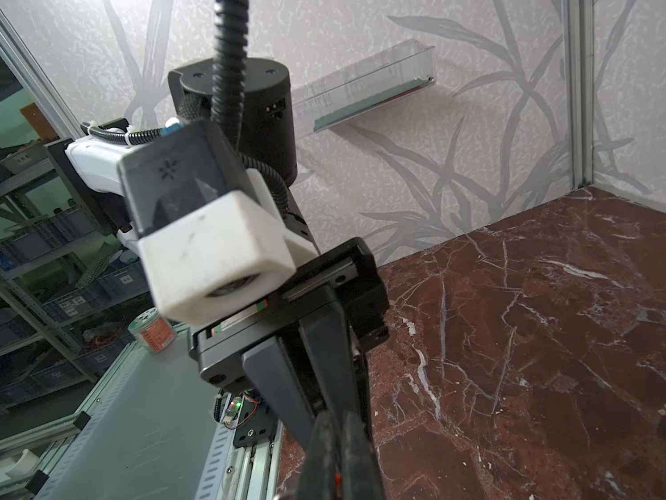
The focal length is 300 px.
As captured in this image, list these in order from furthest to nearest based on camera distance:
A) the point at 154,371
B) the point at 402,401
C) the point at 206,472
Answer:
the point at 154,371 → the point at 206,472 → the point at 402,401

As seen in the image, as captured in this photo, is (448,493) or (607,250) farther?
(607,250)

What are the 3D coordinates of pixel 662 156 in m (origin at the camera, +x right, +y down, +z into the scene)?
(0.583, -0.155, 0.531)

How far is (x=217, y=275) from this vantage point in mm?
73

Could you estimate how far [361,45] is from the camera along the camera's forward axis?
61.0 centimetres

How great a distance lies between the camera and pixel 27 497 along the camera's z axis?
0.556m

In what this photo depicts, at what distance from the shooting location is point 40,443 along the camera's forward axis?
671 mm

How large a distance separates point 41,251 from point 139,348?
1.883 m

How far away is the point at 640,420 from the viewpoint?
1.005 feet

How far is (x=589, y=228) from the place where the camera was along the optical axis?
0.555m

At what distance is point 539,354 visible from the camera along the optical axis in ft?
1.322

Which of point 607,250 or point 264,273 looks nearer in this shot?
point 264,273

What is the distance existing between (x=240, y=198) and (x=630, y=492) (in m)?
0.411

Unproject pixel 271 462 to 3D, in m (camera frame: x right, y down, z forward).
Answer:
(-0.090, 0.289, 0.436)

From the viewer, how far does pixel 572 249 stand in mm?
530

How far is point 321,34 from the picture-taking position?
60.1 cm

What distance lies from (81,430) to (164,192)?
0.864 m

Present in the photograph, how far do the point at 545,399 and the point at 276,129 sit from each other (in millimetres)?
411

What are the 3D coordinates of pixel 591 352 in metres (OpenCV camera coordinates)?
(0.328, 0.122, 0.378)

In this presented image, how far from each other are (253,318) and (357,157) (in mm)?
612

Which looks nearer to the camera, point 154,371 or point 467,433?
point 467,433

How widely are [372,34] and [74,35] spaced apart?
1.903 ft

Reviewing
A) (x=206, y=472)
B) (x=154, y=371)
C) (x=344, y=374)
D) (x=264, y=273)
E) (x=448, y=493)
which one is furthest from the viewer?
(x=154, y=371)
